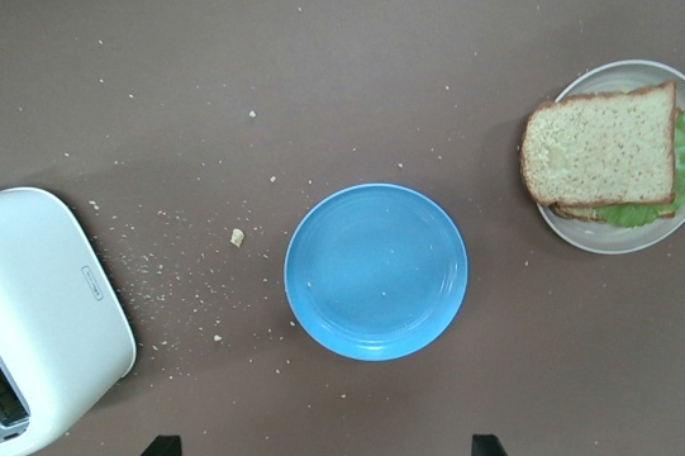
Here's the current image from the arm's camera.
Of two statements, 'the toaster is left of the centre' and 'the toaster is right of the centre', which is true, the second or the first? the first
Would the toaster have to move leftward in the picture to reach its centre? no
